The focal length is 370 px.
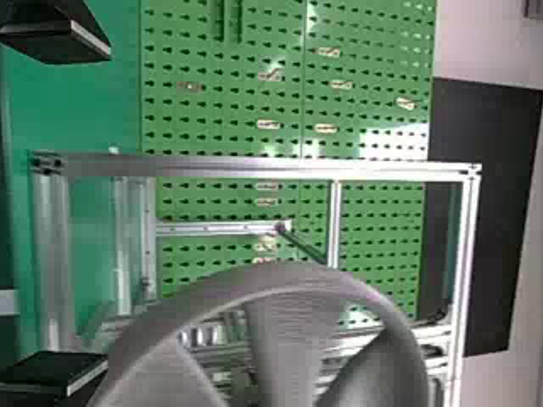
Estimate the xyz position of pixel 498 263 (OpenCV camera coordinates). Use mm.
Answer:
(1026, 273, 1594)

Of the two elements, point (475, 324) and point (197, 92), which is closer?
point (197, 92)

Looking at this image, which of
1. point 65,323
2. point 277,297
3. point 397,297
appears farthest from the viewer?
point 397,297

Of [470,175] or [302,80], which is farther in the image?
[302,80]

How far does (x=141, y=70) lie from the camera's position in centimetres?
107.6

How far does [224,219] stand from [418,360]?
935 millimetres

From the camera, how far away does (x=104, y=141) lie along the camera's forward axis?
0.580 m

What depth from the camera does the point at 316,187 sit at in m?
1.247

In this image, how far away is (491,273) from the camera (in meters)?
1.590

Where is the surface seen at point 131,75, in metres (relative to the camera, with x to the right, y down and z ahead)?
(-0.339, -0.311, 0.906)

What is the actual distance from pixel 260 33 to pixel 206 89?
248 millimetres

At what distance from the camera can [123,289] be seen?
0.695 meters

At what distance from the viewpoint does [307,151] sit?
4.027ft

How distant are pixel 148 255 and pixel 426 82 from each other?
112.5 centimetres

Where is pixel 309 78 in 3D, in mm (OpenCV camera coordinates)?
(127, -411, 1202)

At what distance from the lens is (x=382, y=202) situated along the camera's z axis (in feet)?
4.305

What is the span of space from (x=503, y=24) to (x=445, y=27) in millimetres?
290

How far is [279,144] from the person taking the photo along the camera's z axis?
1202mm

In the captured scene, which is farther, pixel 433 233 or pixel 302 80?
pixel 433 233

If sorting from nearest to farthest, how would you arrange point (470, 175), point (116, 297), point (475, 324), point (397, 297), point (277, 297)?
point (277, 297) < point (470, 175) < point (116, 297) < point (397, 297) < point (475, 324)

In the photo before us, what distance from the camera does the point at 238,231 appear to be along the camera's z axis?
1162 millimetres

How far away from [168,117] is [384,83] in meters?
0.739

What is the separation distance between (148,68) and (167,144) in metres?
0.225
